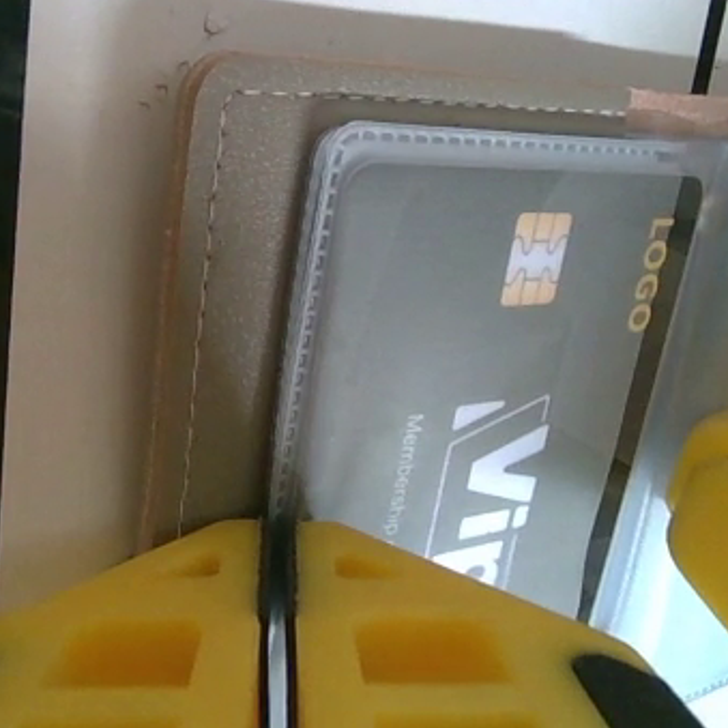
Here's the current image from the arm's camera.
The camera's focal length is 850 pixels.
- TCP correction for the grey credit card seen at column 482, row 278: 1 inch right; 1 inch up.
- the grey credit card seen at column 482, row 278 z-depth: 4 inches.
